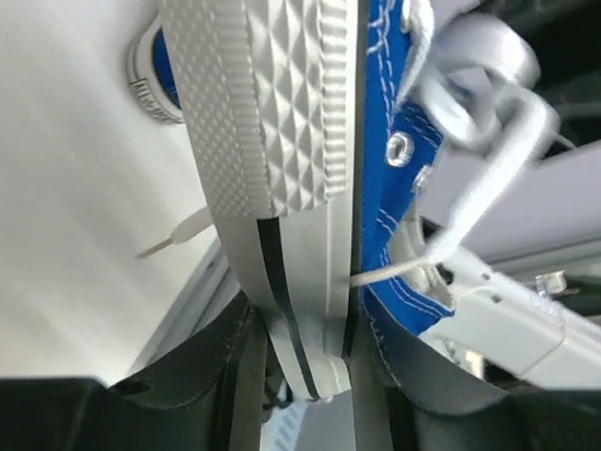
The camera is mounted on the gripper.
A string stretched from the spot at [386, 390] to the spot at [597, 184] would measure 26.4 inches.
Between the spot at [597, 184] and the spot at [184, 245], the object deeper in the scene is the spot at [597, 184].
Out of the spot at [539, 222] and the spot at [227, 184], closest to the camera is the spot at [227, 184].
The camera's distance to the spot at [386, 390] comes out to 2.8 inches.
When the spot at [230, 430] and the spot at [102, 138] are compared by camera distance, the farther is the spot at [102, 138].
The spot at [184, 245] lies at a distance from the spot at [102, 138] of about 3.7 inches.
